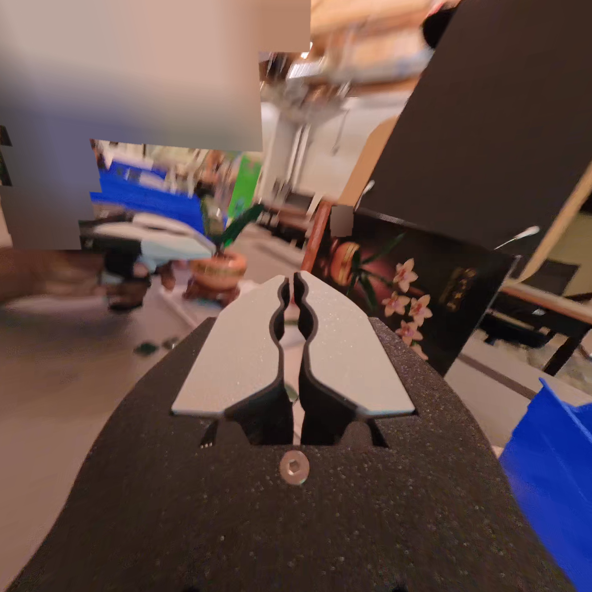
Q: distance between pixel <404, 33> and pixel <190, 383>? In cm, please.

roughly 440.0 cm

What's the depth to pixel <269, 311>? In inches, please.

That's 3.8 in.

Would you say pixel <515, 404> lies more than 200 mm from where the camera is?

Yes.

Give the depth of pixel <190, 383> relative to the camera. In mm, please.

Pixel <190, 383> sits about 70 mm away.

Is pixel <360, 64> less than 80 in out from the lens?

No.

